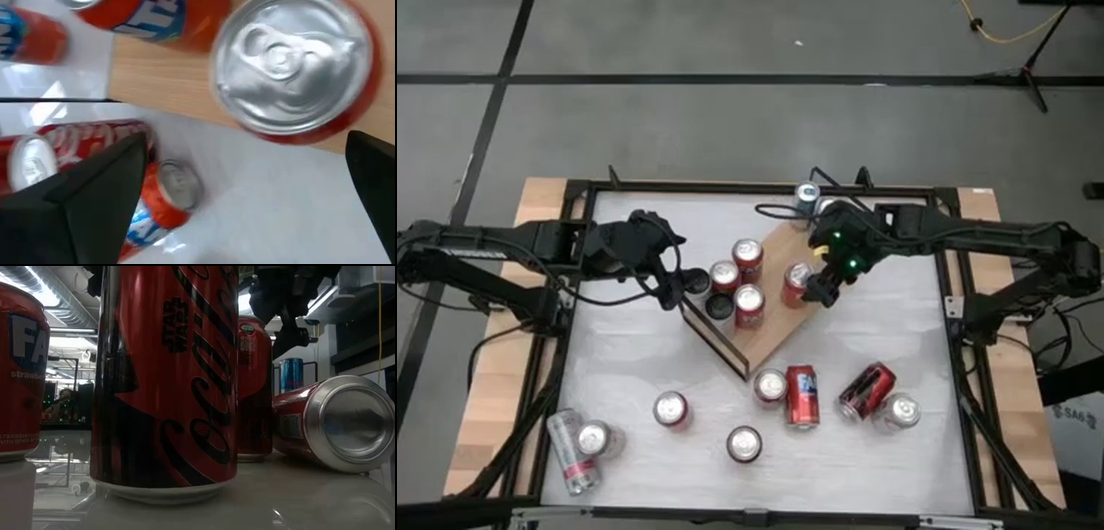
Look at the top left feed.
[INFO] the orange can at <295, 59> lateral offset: Right 0.6 in.
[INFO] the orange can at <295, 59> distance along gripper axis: 0.3 in.
